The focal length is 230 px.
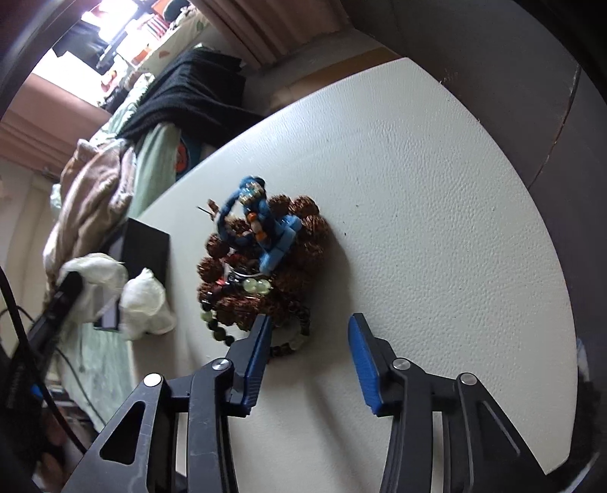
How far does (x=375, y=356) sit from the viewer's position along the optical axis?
8.1 cm

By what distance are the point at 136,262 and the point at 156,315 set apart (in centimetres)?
6.3

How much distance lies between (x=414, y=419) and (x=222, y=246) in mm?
139

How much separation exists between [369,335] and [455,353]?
50 mm

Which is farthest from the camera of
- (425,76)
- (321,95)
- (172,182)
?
(172,182)

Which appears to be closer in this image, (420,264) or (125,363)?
(420,264)

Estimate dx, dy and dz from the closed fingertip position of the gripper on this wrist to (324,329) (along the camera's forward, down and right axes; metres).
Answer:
(0.001, 0.003, 0.009)

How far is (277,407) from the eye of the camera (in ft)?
0.425

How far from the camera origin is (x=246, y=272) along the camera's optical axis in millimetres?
134

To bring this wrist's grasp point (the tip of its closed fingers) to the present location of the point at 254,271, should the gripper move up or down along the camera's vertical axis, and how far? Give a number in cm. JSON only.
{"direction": "up", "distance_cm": 3.0}

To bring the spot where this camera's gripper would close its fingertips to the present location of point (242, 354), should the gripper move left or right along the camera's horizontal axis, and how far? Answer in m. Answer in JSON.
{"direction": "left", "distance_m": 0.026}

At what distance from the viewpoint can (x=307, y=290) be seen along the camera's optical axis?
0.141 m

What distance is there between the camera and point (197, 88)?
0.586 m

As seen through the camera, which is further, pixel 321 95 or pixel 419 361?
pixel 321 95

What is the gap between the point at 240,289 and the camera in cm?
12.8

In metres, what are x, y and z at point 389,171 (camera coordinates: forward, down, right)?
(0.135, -0.057, 0.052)

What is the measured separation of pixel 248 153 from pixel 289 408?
21.7 cm

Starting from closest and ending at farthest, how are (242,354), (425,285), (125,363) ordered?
1. (242,354)
2. (425,285)
3. (125,363)

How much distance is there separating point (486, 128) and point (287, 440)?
25.1cm

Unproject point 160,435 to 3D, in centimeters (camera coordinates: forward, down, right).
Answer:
(4.4, 5.2, -4.3)

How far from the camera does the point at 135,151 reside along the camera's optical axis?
44.2cm

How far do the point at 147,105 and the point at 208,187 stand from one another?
56.4 centimetres

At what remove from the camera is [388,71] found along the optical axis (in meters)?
0.152

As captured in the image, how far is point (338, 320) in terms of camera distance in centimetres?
12.8

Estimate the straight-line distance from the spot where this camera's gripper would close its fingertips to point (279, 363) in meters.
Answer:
0.035

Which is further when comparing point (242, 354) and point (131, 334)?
point (131, 334)

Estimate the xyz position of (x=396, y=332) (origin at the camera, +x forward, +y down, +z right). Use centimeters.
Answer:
(11.2, 3.7, 4.7)
